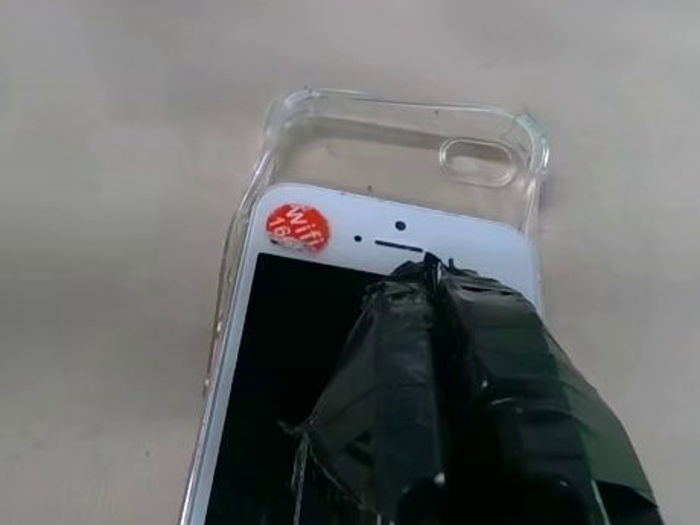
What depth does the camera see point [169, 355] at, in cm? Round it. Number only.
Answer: 10
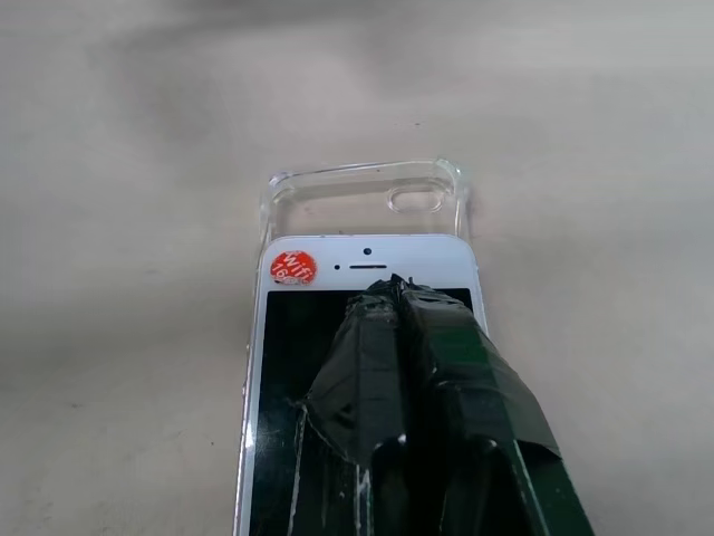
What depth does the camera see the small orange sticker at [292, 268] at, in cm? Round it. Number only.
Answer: 11
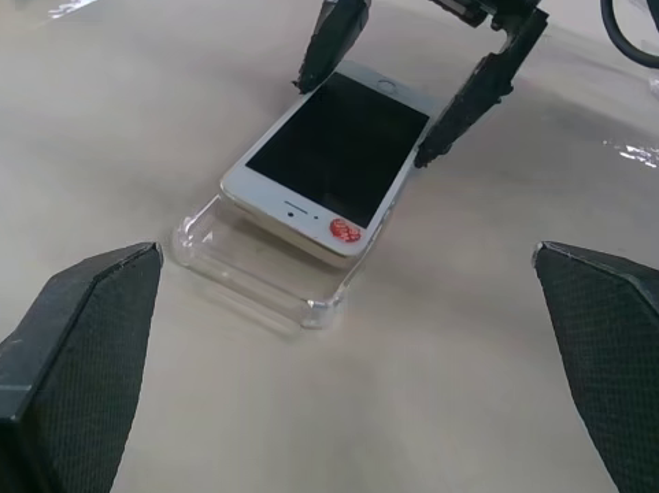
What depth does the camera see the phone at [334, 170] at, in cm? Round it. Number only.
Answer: 20
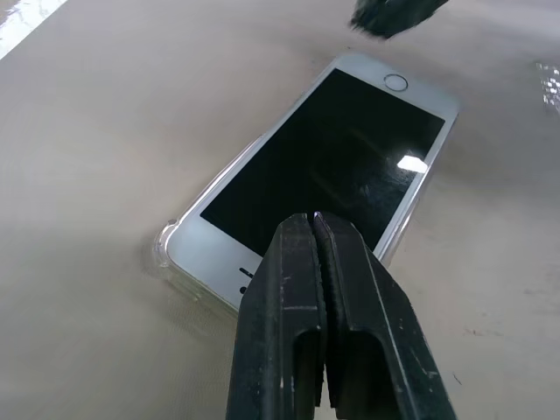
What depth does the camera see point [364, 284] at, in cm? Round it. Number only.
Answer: 6
